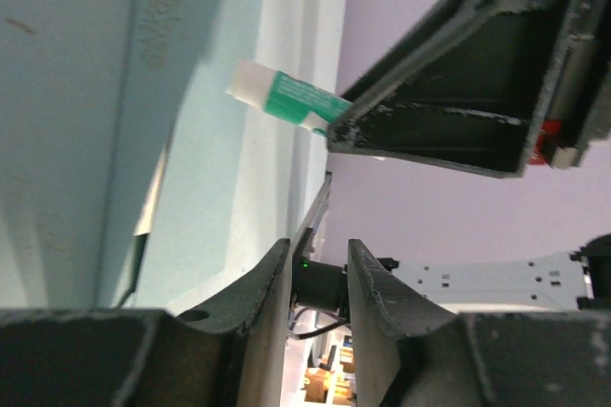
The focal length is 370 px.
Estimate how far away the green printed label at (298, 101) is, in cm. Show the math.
True size ~ 3.1 cm
Endpoints: (270, 90), (336, 118)
Apparent size = sqrt((336 - 270)**2 + (118 - 90)**2) = 72 px
Depth = focal length * true size / apparent size = 370 * 3.1 / 72 = 15.9 cm
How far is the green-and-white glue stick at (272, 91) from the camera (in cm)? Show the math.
True size ~ 4.8 cm
Endpoints: (234, 75), (335, 119)
Apparent size = sqrt((335 - 234)**2 + (119 - 75)**2) = 110 px
Depth = focal length * true size / apparent size = 370 * 4.8 / 110 = 16.1 cm
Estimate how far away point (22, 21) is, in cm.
8.8
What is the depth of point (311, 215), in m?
0.599
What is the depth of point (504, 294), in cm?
36.4
